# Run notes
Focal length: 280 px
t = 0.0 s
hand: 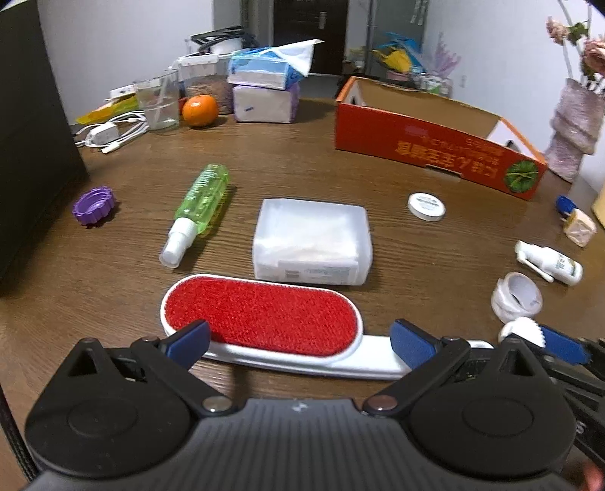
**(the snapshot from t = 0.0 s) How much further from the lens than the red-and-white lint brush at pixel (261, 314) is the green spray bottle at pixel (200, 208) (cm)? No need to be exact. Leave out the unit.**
8

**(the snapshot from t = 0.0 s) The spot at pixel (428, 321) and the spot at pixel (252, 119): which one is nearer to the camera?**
spot at pixel (428, 321)

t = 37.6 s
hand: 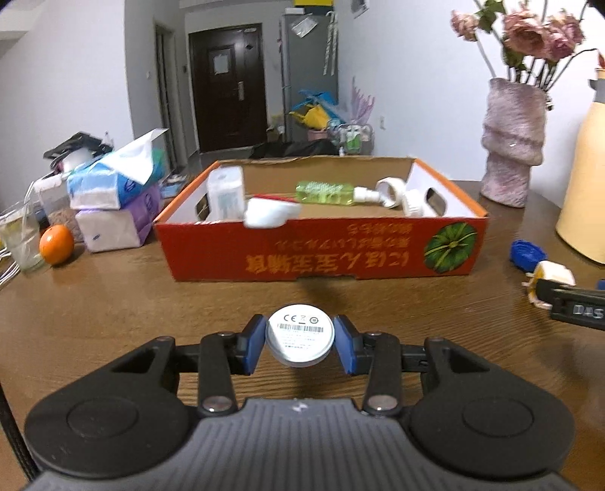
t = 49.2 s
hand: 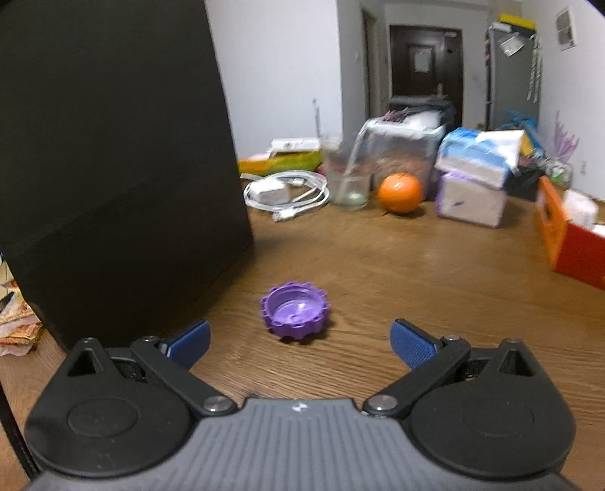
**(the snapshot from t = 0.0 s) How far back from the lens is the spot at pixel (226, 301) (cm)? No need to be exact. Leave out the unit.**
17

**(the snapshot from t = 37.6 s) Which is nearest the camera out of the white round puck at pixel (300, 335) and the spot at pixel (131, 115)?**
white round puck at pixel (300, 335)

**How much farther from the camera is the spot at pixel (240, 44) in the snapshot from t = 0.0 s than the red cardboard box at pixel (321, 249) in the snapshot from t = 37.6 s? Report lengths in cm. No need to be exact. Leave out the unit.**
16

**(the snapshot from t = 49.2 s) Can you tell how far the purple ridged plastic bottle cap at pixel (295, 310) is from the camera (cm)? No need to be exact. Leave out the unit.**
22

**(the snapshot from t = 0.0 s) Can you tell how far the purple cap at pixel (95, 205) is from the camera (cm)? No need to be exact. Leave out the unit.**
25

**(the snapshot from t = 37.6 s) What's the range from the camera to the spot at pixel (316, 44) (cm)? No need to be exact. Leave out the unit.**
223

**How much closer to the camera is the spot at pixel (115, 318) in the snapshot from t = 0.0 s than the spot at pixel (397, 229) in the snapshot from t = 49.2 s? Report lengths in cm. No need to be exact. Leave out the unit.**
17

